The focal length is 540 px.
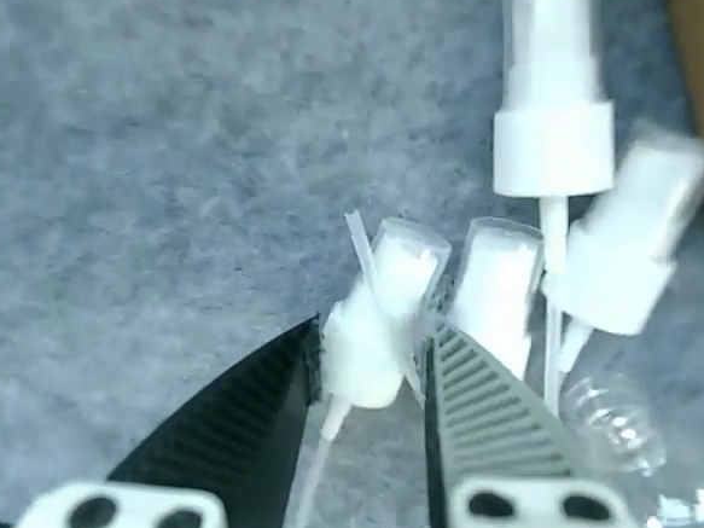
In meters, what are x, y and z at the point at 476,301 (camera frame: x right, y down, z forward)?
(0.028, 0.008, 0.124)

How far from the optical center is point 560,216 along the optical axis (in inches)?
4.50

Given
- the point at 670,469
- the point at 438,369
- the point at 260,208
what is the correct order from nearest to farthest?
the point at 438,369
the point at 260,208
the point at 670,469

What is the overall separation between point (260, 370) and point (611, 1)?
103mm

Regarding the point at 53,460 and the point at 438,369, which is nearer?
the point at 438,369

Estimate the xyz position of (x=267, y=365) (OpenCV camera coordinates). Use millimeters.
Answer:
(-18, 21, 114)

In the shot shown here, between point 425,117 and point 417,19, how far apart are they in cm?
2.0

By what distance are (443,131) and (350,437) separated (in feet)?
0.288

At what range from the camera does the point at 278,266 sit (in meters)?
0.136

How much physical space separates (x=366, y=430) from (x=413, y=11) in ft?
0.352

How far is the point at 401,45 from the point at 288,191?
4.1 cm

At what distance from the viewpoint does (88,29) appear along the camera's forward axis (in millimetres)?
118

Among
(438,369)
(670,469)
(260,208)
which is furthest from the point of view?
(670,469)

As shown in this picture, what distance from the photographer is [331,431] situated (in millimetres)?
153

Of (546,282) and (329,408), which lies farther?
(329,408)

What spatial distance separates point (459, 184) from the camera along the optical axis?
126 mm

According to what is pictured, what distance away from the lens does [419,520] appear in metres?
0.165

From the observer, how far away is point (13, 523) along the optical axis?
174 millimetres

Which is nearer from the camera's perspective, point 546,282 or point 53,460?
point 546,282

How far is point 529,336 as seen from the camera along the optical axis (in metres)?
0.132

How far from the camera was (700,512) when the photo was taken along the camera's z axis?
158mm

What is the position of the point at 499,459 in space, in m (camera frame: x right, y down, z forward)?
(0.023, 0.030, 0.086)

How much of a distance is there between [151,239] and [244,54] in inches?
1.99
